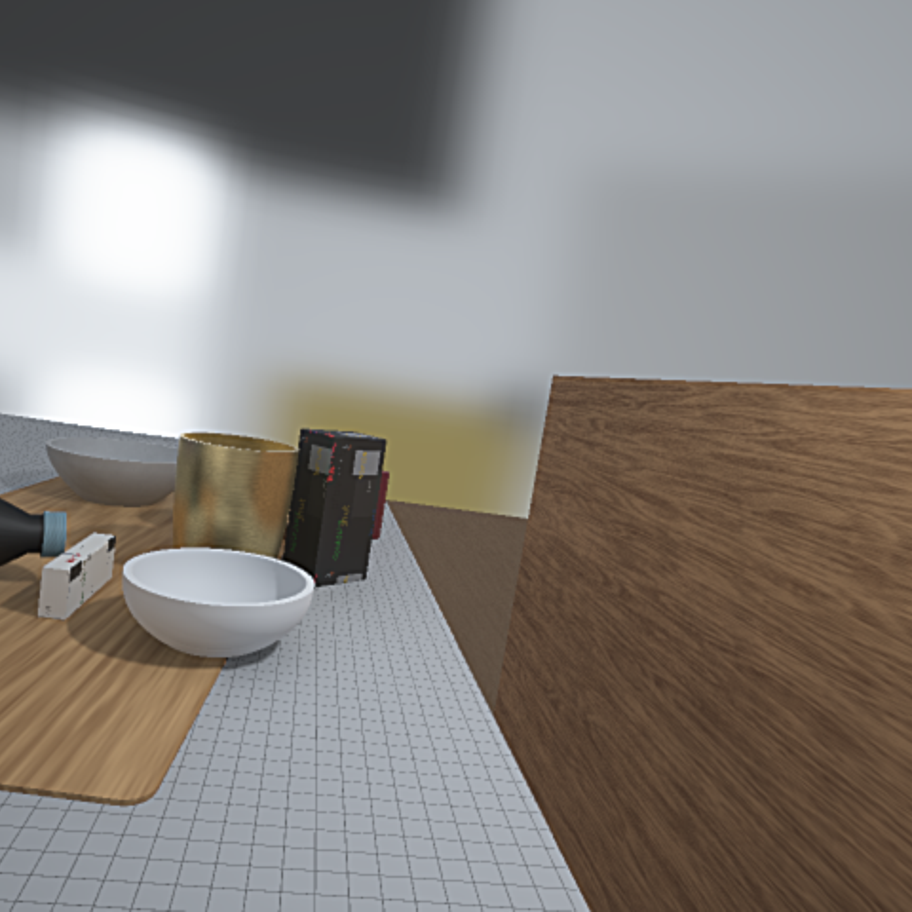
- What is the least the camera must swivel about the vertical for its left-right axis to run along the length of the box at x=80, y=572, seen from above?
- 81°.
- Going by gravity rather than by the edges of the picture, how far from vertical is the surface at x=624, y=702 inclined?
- 0°.
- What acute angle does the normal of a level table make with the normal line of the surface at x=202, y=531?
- 85°.
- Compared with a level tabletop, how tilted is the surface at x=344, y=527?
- 90°.
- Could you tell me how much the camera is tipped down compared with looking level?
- 5°.
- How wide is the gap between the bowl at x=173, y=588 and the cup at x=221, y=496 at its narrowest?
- 2.5 cm.
